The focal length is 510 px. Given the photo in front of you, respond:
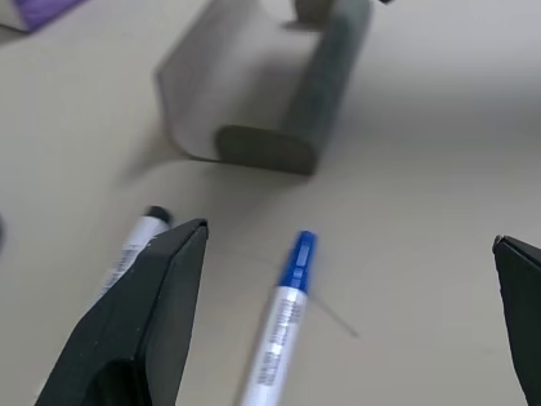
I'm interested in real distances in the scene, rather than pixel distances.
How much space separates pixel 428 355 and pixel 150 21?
33.2cm

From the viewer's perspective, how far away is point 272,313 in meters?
0.212

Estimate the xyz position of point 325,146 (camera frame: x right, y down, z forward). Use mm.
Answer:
(31, -32, 286)

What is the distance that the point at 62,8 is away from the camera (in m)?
0.427

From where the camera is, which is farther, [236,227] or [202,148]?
[202,148]

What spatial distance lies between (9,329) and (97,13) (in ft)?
0.939

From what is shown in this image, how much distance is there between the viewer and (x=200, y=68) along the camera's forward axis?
308 mm

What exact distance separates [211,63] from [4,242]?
6.15 inches

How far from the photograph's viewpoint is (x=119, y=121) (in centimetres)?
32.9

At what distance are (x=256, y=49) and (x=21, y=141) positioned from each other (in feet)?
0.541

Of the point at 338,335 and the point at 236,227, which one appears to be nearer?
the point at 338,335

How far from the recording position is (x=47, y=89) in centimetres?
36.3

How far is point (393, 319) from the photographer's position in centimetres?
21.5

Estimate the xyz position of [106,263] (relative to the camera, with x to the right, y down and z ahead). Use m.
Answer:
(-0.080, 0.030, 0.255)

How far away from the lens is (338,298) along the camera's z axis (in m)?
0.226

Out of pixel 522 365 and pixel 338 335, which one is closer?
pixel 522 365

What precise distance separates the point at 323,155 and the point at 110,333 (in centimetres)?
21.8

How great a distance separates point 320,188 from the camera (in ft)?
0.891

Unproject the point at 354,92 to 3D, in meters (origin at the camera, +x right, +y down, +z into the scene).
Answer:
(0.054, -0.070, 0.322)

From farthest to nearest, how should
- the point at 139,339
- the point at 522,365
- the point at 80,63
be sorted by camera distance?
1. the point at 80,63
2. the point at 522,365
3. the point at 139,339

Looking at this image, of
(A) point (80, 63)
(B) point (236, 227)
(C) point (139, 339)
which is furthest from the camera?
(A) point (80, 63)

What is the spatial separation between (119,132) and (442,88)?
0.203m

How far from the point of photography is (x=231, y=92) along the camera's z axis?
33.4 centimetres
